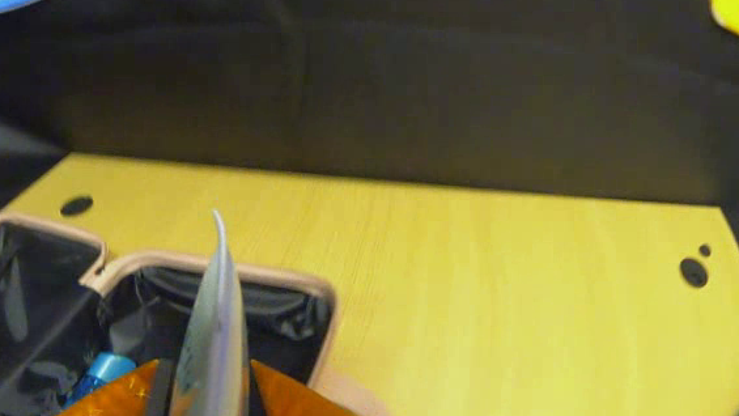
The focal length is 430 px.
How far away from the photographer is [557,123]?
1.502ft

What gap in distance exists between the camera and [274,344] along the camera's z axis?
0.36 meters

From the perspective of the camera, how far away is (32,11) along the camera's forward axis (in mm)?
303

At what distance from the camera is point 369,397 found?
295 millimetres

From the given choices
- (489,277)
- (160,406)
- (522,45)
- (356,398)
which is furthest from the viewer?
(489,277)

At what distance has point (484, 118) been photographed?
18.17 inches

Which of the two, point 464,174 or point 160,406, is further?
point 464,174

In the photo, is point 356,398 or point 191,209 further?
point 191,209

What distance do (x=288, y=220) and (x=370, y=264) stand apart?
0.433ft

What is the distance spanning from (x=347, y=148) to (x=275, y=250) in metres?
0.17

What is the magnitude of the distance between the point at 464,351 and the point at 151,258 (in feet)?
1.07

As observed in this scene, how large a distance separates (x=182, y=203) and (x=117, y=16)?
30.8 centimetres

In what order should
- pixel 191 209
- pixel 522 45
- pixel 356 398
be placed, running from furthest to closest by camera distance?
pixel 191 209, pixel 522 45, pixel 356 398

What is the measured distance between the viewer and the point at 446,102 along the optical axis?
0.45 meters

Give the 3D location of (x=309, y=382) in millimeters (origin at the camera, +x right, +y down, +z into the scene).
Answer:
(-32, 140, 274)

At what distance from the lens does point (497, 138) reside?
1.594ft

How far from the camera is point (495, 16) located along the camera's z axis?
35.4 cm

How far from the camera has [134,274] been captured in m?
0.36

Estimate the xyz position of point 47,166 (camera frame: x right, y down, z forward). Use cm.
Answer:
(-56.3, -7.9, 57.9)

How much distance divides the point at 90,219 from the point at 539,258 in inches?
24.06

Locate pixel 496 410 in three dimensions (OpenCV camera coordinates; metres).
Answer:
(0.135, 0.198, 0.328)

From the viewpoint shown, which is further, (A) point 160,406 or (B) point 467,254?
(B) point 467,254

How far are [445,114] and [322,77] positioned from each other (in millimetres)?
146
